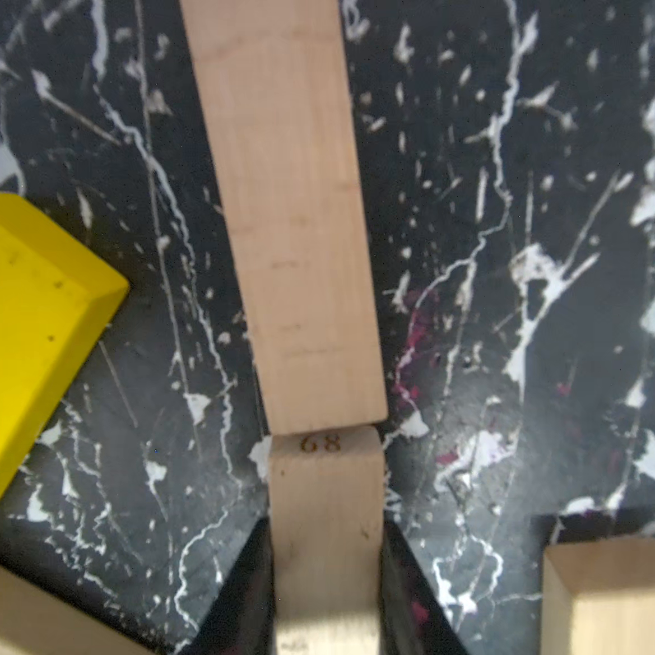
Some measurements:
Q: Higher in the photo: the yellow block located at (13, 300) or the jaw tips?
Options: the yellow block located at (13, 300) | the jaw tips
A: the yellow block located at (13, 300)
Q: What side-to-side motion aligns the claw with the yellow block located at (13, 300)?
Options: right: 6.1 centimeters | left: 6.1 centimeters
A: left: 6.1 centimeters
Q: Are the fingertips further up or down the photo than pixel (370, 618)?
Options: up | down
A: up
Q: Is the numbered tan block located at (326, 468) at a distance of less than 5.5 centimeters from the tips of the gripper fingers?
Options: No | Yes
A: Yes
